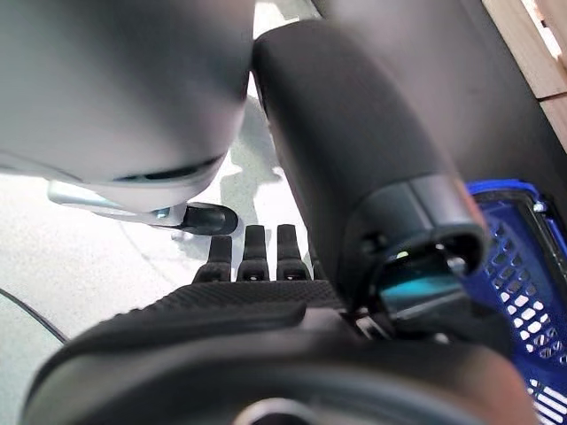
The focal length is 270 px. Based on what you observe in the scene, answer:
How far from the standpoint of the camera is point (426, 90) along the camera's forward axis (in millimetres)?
466

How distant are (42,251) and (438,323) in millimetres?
677

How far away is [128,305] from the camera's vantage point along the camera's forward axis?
531 mm

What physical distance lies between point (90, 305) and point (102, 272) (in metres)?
0.07

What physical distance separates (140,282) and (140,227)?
0.359ft

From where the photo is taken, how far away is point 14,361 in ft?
1.63

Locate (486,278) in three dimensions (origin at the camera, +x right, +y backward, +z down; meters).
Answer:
(0.358, -0.473, 0.128)

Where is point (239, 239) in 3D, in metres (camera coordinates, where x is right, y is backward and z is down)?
(-0.090, -0.573, 0.072)

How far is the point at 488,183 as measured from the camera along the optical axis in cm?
33.4

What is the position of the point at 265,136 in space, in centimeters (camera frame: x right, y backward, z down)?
(-3.6, -59.3, -15.2)

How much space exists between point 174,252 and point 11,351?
1.151 feet

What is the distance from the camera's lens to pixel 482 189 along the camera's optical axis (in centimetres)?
32.9

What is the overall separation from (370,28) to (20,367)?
3.010 feet

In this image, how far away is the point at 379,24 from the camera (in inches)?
18.71

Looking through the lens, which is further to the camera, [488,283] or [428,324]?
[488,283]

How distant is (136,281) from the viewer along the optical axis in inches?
21.06

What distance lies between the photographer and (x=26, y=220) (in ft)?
1.68

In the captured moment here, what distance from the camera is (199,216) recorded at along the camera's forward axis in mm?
528

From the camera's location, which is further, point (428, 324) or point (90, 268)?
point (90, 268)

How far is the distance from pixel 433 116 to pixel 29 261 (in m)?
0.80

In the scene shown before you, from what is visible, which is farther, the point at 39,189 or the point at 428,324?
the point at 39,189
